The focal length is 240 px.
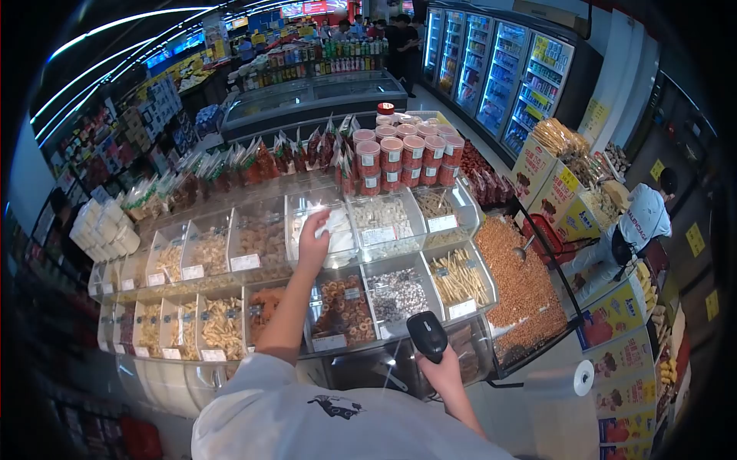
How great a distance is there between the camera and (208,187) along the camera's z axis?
70.8 cm

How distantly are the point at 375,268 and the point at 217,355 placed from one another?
615 millimetres

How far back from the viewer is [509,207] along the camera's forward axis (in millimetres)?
1220

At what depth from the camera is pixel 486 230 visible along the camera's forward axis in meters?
1.101

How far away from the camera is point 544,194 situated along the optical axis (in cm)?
189.2

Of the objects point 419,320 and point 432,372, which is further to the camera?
point 419,320

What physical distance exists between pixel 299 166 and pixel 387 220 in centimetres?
35.3

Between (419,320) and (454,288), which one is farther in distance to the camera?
(454,288)

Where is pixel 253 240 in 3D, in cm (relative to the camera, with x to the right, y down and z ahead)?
(-38.7, 2.2, 73.8)

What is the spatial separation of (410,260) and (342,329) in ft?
1.096

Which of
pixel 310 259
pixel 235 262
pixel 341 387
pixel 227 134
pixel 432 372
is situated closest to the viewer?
pixel 432 372

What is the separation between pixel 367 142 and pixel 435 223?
30.7cm

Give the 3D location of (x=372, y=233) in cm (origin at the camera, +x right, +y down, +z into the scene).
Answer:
(1.4, -0.3, 65.3)

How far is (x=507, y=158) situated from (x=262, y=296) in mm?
3016

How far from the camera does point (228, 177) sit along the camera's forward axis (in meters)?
0.738

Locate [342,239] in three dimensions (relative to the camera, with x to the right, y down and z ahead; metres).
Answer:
(-0.074, 0.017, 0.703)

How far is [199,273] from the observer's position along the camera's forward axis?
0.585 m

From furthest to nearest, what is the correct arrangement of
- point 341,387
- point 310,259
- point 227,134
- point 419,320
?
point 227,134 → point 341,387 → point 310,259 → point 419,320

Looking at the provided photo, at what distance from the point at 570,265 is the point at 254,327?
6.745ft

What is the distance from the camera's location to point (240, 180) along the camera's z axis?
0.738m

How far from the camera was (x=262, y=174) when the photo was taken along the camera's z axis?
785 mm

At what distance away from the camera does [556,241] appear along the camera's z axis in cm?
159.6

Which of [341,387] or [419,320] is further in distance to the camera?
[341,387]
